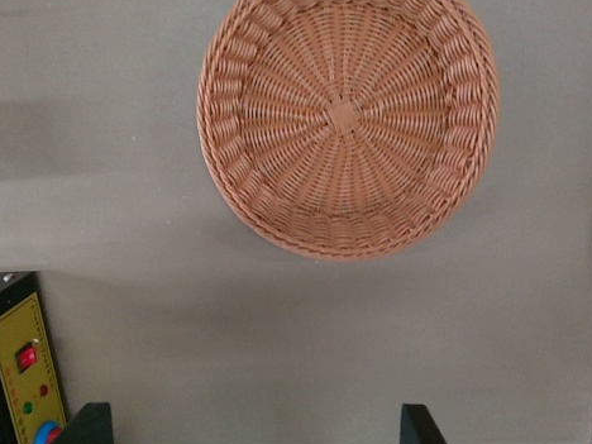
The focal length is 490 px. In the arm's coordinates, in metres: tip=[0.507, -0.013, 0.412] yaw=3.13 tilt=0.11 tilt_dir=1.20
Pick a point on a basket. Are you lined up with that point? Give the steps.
Basket: at (345, 103)
Going straight down, the gripper lands at: (297, 206)
Offset right in the picture: about 0.051 m
Offset up in the picture: about 0.110 m
Picture right, in the arm's axes = (cos(yaw), sin(yaw)) = (cos(3.13), sin(3.13)) = (-1.000, 0.012)
Picture up, in the arm's axes = (-sin(yaw), cos(yaw)) = (-0.012, -1.000)
Move = offset right * picture right + offset up * picture up = 0.051 * (-1.000, 0.012) + 0.110 * (-0.012, -1.000) = (-0.052, -0.109) m
Target = tip + move = (0.507, -0.013) + (-0.052, -0.109) = (0.455, -0.122) m
Distance to move = sqrt((-0.052)^2 + (-0.109)^2) = 0.121 m
Lined up (within 0.02 m)? 0.121 >= 0.02, so no
